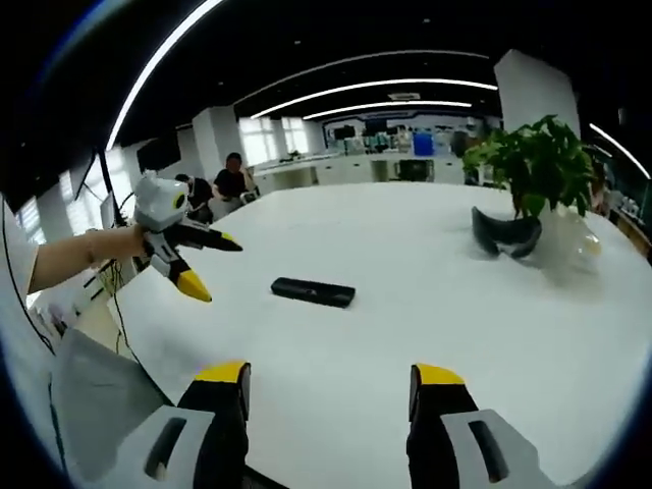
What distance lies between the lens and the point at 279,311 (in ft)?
1.103

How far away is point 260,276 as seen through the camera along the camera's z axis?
0.437m

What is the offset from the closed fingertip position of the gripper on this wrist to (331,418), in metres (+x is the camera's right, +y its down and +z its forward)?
(-0.007, 0.105, 0.048)

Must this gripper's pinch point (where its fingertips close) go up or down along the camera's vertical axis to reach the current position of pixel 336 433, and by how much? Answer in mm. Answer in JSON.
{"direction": "down", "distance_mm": 114}

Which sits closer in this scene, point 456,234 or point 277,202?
point 456,234

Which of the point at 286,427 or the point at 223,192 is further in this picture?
the point at 223,192

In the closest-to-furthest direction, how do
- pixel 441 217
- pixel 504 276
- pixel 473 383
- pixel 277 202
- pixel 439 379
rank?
pixel 439 379
pixel 473 383
pixel 504 276
pixel 441 217
pixel 277 202

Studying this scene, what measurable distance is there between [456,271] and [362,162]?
212.1cm

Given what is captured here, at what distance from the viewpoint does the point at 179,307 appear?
14.90 inches

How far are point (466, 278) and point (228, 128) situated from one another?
3.242 metres

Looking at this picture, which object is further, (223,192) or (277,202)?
(223,192)

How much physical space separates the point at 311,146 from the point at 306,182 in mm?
2496

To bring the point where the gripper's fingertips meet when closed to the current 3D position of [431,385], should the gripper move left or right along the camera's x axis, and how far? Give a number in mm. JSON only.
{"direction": "right", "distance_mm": 37}

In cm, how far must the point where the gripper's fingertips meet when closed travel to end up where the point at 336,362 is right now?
13.0

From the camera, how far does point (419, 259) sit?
39.3 cm

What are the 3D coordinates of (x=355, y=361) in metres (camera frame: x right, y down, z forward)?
(0.033, 0.120, 0.235)

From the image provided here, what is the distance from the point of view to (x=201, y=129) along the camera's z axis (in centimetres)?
222.2

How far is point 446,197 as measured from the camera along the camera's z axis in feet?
2.323

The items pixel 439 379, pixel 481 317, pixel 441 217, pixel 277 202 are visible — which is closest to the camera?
pixel 439 379

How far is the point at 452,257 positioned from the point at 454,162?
1957 millimetres

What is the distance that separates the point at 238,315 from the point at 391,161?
2878 mm

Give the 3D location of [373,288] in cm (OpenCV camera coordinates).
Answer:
(7.6, 4.7, 34.5)

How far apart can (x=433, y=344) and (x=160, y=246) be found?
14.40 inches

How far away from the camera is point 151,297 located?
0.429 m

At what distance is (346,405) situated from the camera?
18.6cm

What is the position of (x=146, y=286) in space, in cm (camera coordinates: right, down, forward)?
(-55.8, 8.3, 48.9)

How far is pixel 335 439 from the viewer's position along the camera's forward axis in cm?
15.4
